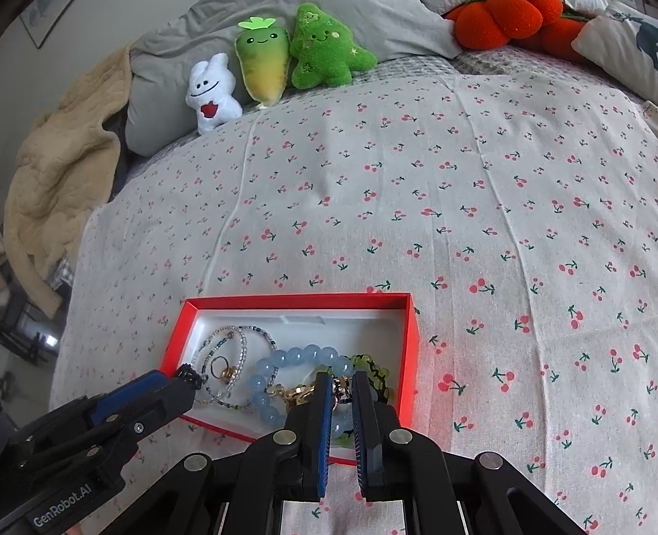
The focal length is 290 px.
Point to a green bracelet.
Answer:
(370, 363)

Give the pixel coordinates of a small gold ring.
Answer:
(222, 368)

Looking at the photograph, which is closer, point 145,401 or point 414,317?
point 145,401

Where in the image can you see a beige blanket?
[58, 171]

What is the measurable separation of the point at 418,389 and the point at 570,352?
0.369 ft

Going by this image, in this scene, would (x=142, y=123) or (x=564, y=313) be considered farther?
(x=142, y=123)

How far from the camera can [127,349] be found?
284 mm

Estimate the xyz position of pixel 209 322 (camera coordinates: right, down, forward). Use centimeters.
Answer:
(-9.7, 4.2, 21.9)

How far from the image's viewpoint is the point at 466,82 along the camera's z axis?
32.7 centimetres

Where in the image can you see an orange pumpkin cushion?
(502, 16)

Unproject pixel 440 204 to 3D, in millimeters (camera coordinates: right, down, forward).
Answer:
(102, -61, 253)

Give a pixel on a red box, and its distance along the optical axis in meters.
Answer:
(294, 300), 0.182 meters

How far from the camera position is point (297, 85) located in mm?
503

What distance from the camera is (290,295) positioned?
181 mm

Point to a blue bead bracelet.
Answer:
(303, 355)

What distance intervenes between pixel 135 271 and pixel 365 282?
35.1 cm

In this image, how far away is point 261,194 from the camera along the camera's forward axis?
0.351 meters

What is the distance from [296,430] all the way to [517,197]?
26.8 cm

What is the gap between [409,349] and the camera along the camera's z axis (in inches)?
5.68

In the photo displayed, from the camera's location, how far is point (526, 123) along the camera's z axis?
0.262 meters

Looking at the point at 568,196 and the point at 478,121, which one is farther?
the point at 478,121

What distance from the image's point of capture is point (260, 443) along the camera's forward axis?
0.070 metres

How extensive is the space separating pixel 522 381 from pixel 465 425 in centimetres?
4.7
